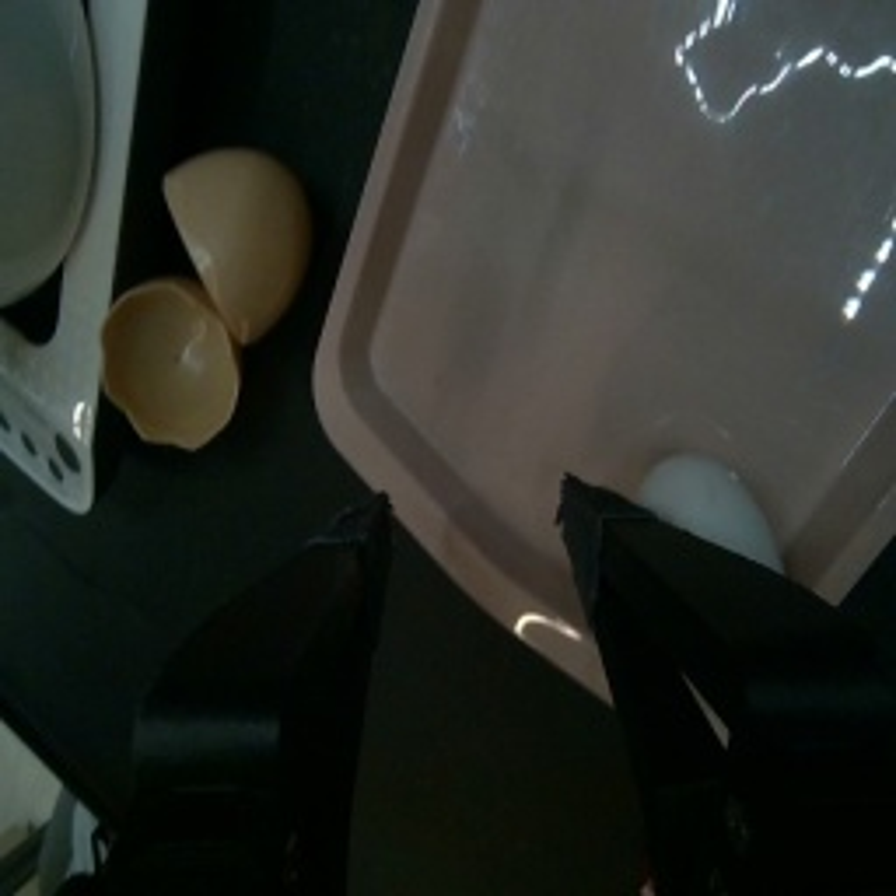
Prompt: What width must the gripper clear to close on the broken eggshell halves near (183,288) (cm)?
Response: The broken eggshell halves near (183,288): about 4.4 centimetres.

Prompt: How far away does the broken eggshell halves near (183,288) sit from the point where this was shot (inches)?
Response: The camera is 6.4 inches from the broken eggshell halves near (183,288).

